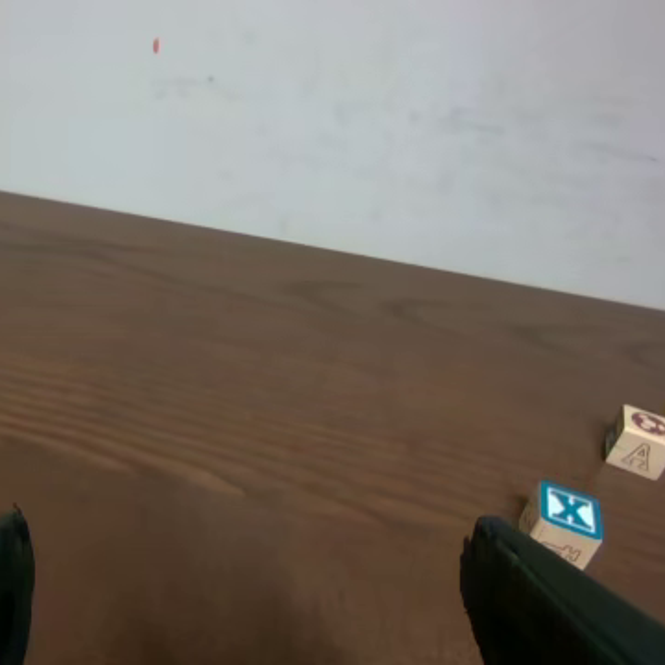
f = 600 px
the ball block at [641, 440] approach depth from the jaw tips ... 8.9 in
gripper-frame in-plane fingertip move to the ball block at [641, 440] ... right by 9.4 in; down by 5.7 in
